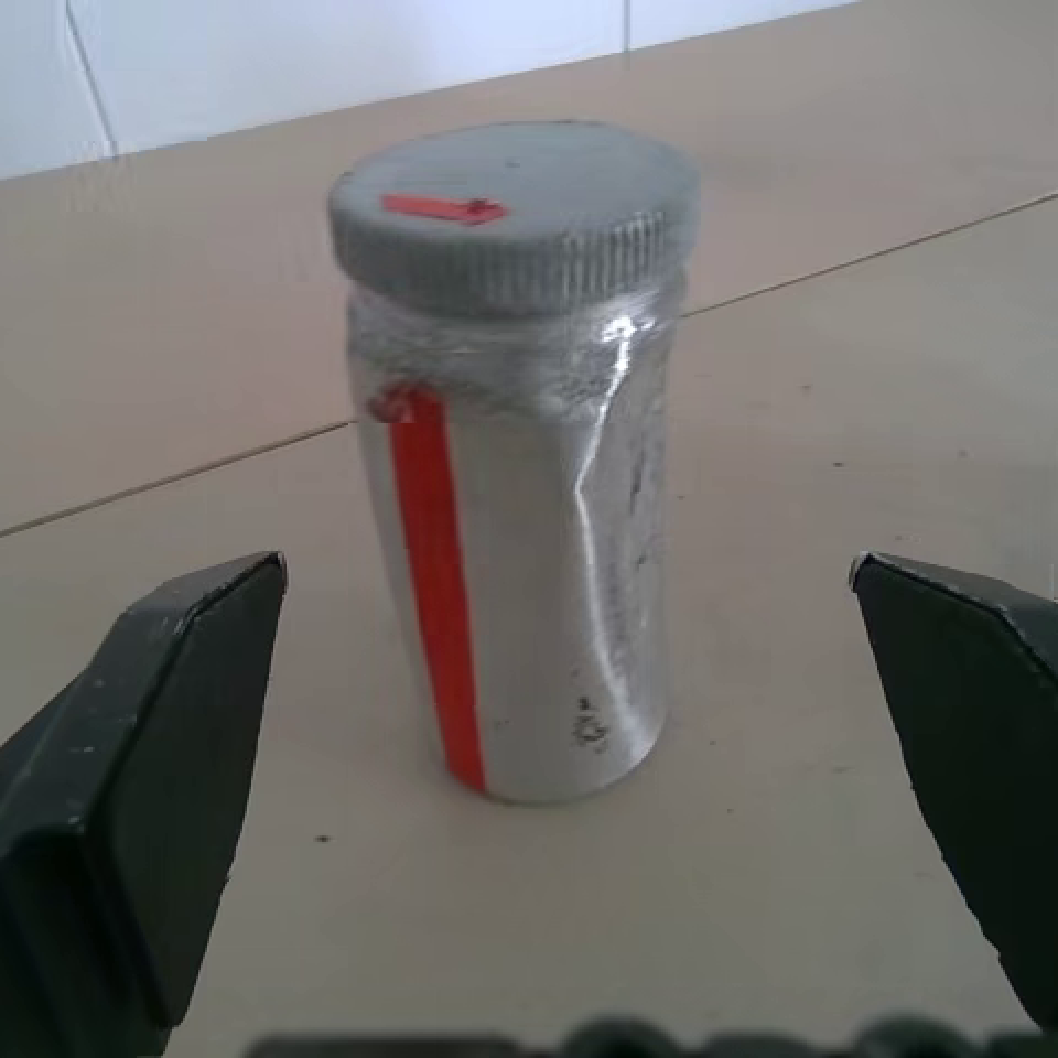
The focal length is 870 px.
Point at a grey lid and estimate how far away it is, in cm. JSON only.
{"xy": [600, 199], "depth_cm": 11.4}
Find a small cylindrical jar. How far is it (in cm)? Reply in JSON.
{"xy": [512, 254], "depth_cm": 10.9}
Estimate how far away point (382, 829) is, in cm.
15.7
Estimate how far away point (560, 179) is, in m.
0.119
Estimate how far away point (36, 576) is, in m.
0.227
